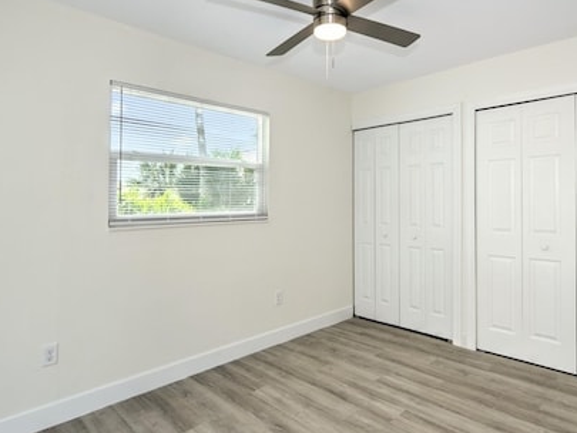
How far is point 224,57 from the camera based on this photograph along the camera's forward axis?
3143 millimetres

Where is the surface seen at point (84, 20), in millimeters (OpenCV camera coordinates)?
(-1272, -1246, 2477)

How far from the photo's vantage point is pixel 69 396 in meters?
2.54

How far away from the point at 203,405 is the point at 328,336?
4.79ft

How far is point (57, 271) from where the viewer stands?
2471mm

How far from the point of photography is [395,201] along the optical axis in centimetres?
386

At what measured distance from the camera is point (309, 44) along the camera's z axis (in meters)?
2.87

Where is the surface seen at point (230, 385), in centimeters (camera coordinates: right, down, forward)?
(-40, 119, 288)

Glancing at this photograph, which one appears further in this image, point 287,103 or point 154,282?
point 287,103

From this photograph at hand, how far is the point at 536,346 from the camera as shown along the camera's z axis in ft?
9.57

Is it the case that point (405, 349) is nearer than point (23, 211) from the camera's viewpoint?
No

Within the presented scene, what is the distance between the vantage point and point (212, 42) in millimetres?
2867

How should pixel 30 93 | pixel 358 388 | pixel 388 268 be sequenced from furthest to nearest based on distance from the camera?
pixel 388 268 > pixel 358 388 > pixel 30 93

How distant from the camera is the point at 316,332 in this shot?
153 inches

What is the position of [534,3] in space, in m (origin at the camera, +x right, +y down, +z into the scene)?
(1.50, -1.29, 2.12)

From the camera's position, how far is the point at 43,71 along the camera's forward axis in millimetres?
2353

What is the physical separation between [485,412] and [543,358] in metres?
0.94

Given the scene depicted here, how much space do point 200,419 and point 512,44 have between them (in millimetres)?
3394

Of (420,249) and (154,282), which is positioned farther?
(420,249)

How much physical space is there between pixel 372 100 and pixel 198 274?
8.17ft

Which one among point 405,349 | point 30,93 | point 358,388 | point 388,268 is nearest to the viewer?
point 30,93

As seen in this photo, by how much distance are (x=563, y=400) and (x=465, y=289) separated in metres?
1.07

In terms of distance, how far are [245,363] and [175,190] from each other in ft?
4.88
